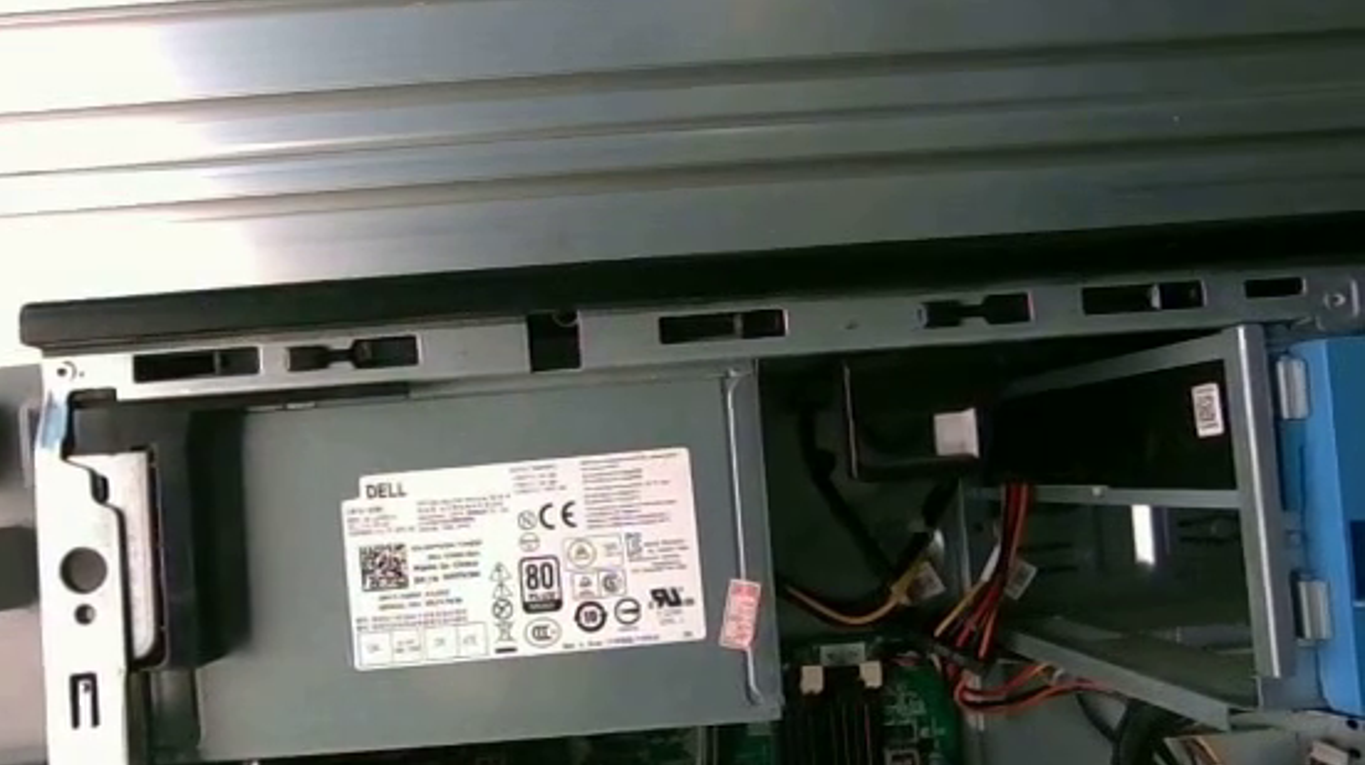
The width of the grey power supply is 8 centimeters.
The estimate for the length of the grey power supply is 11 centimeters.
